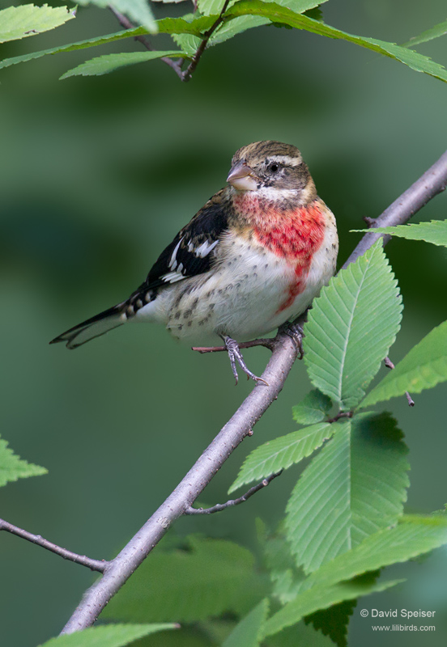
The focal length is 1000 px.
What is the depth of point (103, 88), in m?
0.485
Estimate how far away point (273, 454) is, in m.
0.258
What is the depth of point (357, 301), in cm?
28.1
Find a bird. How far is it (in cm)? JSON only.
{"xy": [236, 259], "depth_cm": 41.8}
